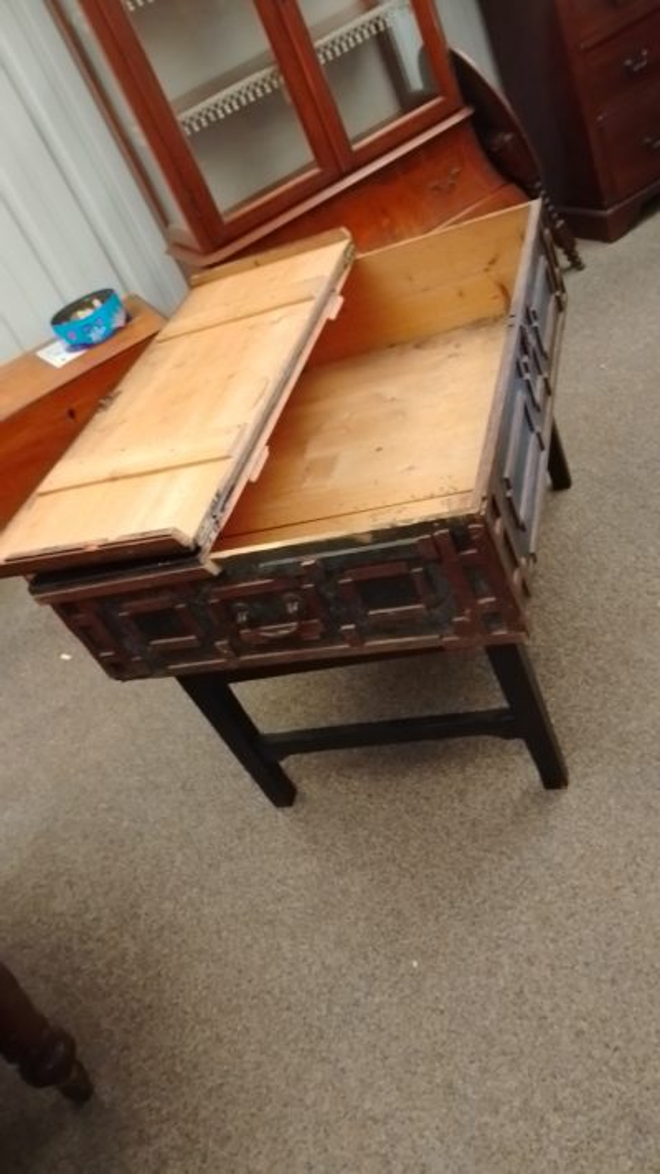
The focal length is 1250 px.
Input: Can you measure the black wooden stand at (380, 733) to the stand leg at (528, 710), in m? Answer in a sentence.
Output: The actual distance between the black wooden stand at (380, 733) and the stand leg at (528, 710) is close to 0.26 metres.
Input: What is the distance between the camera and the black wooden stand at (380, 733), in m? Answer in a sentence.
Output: The camera sees the black wooden stand at (380, 733) at a depth of 2.00 metres.
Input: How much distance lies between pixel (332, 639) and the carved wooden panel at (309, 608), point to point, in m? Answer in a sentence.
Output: The distance of pixel (332, 639) from the carved wooden panel at (309, 608) is about 0.07 metres.
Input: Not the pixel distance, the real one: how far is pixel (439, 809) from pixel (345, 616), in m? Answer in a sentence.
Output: The segment joining pixel (439, 809) and pixel (345, 616) has a length of 0.51 metres.
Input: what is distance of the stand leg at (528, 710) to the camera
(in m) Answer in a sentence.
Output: The camera is separated from the stand leg at (528, 710) by 1.87 metres.
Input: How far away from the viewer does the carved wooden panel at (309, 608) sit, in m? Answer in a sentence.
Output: Relative to the camera, the carved wooden panel at (309, 608) sits at a depth of 1.69 metres.
